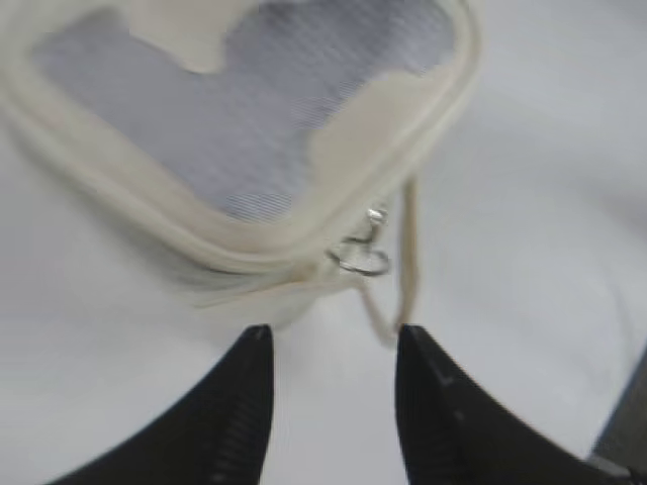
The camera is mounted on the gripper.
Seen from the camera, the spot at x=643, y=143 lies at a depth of 39 cm.
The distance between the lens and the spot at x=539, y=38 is 41 cm.
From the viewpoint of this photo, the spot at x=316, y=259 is 18 cm away.
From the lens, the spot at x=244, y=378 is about 9 cm away.
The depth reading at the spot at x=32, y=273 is 29 cm.
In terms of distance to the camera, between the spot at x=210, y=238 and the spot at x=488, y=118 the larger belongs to the spot at x=488, y=118.
